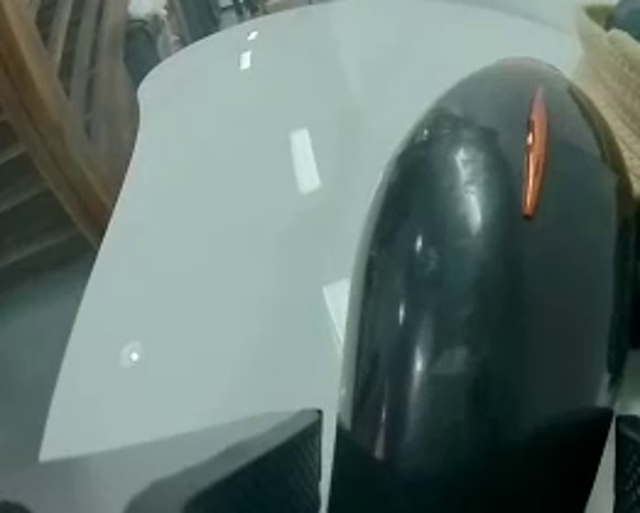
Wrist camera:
Tell me: the surface at (636, 67) or the surface at (418, 62), which is nearer the camera? The surface at (636, 67).
Tell me: the surface at (136, 204) or the surface at (305, 492), which is nearer the camera? The surface at (305, 492).
Tell me: the surface at (592, 354) or the surface at (221, 325), which is nearer the camera? The surface at (592, 354).
Estimate depth: the surface at (280, 1). 412.5 centimetres.
